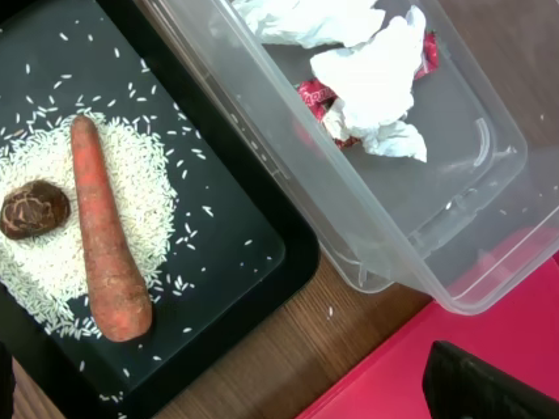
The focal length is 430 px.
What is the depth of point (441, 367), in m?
0.089
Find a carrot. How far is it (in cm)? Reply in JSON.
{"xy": [121, 301], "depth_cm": 25.1}
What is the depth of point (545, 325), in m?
0.343
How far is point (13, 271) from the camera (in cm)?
27.6
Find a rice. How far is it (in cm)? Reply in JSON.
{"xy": [36, 265], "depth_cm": 27.8}
